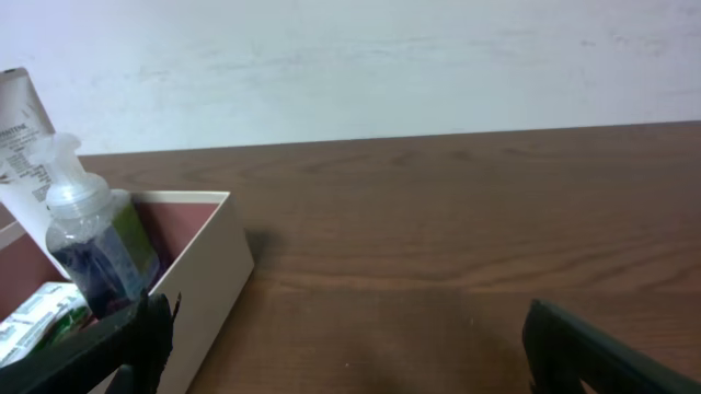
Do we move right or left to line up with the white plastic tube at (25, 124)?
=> The white plastic tube at (25, 124)? left.
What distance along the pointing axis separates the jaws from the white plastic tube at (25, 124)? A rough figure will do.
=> Around 8 in to go.
